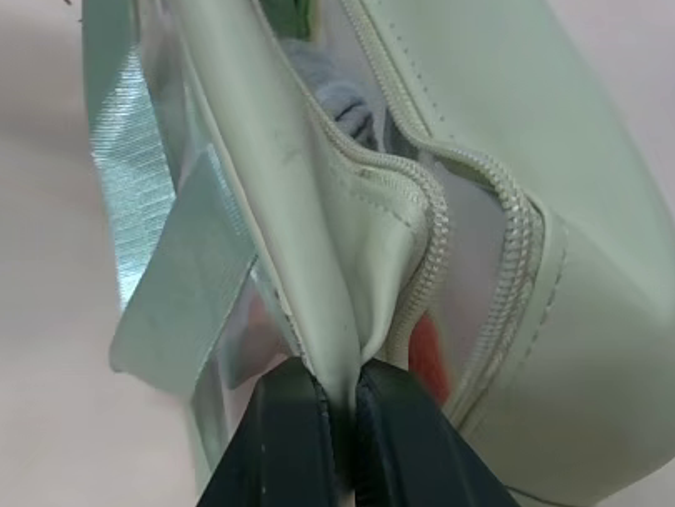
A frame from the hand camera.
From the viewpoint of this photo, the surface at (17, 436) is 20.6 cm away.
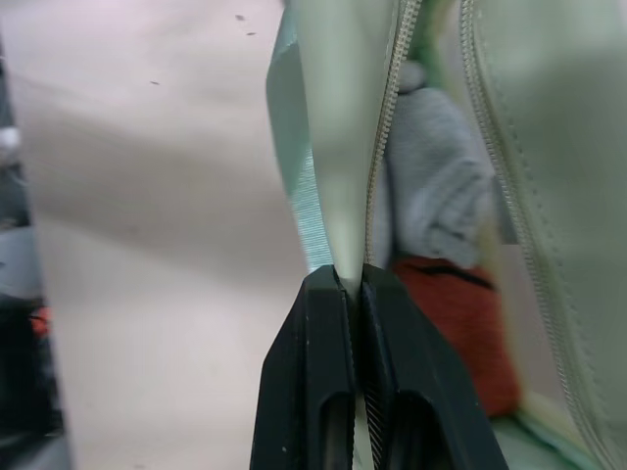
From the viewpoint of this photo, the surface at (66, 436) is 25.4 cm away.
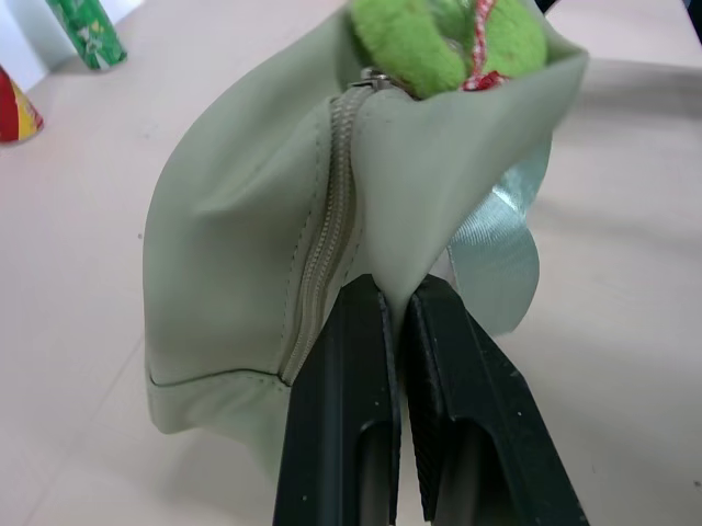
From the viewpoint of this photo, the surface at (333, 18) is 11.8 cm away.
